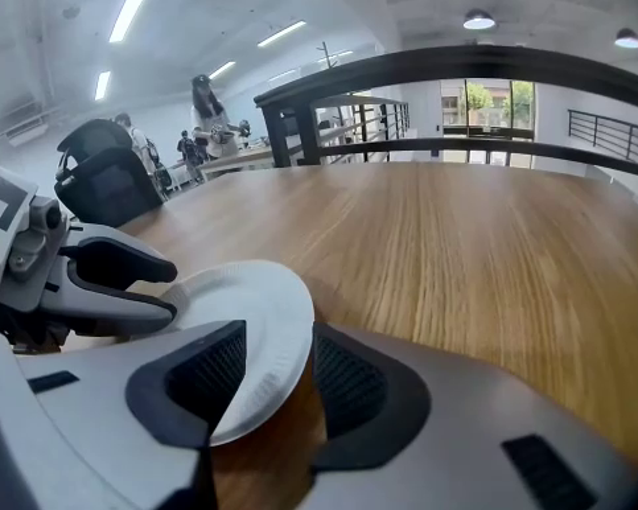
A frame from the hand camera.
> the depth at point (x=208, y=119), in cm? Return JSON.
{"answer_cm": 136.9}
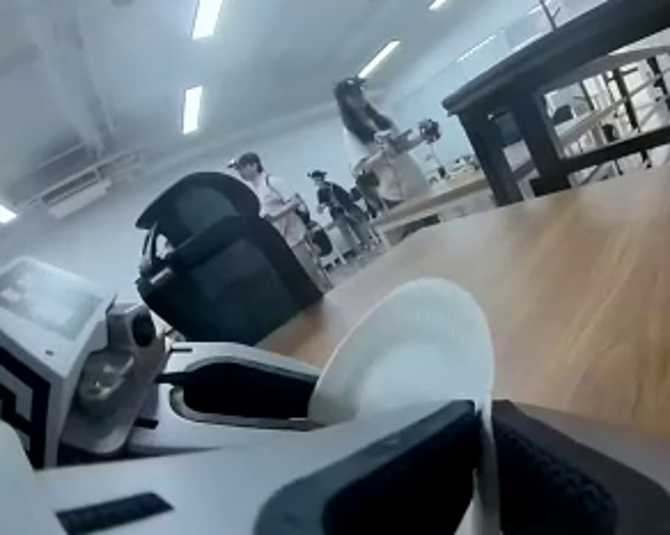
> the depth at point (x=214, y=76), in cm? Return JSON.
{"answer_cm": 499.9}
